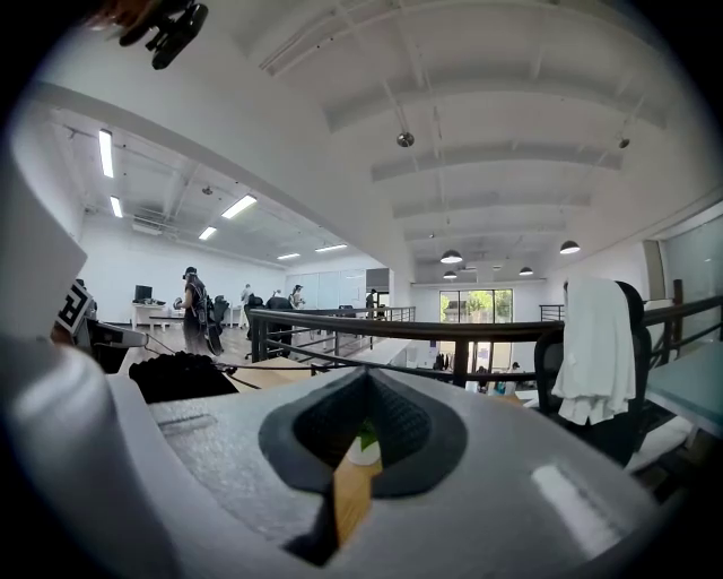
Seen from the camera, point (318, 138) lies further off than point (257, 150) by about 0.64 m.
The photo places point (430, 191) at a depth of 3.40 m.
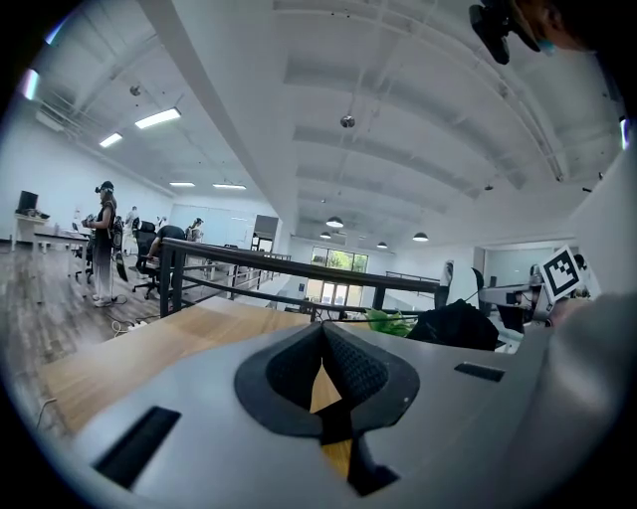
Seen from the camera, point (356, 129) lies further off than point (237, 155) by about 0.95 m.
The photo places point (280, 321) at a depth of 0.62 m.
